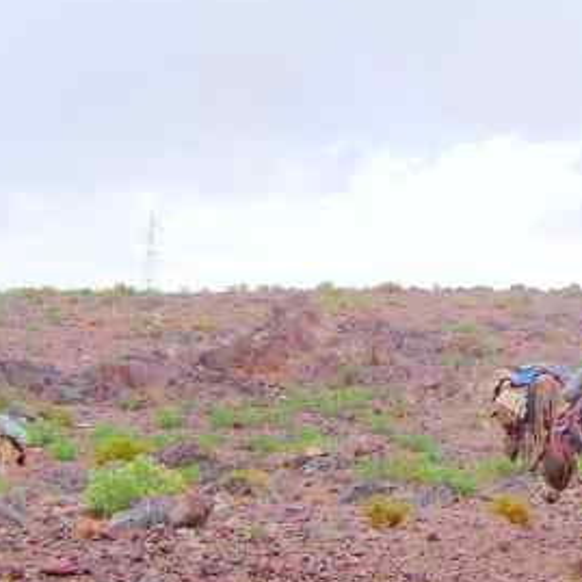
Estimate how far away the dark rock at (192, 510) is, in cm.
1163.3
